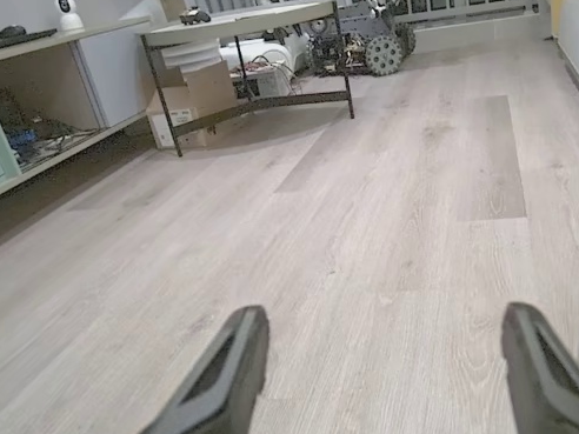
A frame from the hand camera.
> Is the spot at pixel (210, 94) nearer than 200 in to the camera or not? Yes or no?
Yes
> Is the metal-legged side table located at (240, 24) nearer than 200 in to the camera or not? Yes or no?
Yes
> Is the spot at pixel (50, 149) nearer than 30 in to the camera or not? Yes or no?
No
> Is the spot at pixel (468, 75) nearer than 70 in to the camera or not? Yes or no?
No
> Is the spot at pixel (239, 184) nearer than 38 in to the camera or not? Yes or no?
No
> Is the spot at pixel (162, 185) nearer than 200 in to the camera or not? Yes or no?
Yes
